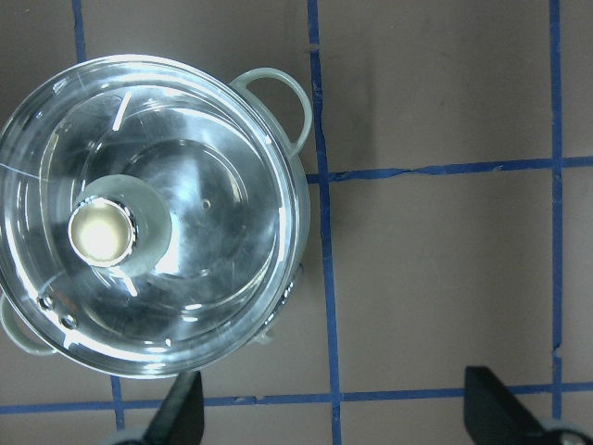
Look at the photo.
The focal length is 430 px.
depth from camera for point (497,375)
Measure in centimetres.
46

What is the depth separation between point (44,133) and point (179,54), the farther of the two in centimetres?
11

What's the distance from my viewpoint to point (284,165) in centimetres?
32

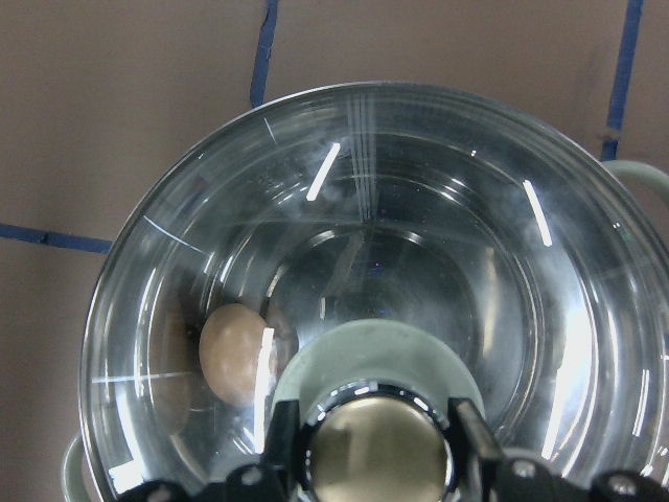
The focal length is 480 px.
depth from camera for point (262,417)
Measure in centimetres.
26

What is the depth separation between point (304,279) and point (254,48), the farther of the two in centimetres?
5

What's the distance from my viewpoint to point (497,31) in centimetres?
32

